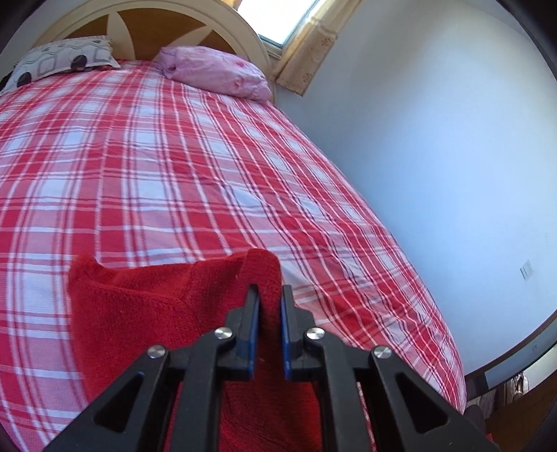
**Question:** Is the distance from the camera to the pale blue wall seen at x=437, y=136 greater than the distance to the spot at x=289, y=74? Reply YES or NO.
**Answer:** NO

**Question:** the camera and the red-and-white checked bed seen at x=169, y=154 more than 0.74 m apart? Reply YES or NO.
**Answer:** NO

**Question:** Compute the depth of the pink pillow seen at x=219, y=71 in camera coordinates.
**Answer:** around 0.782 m

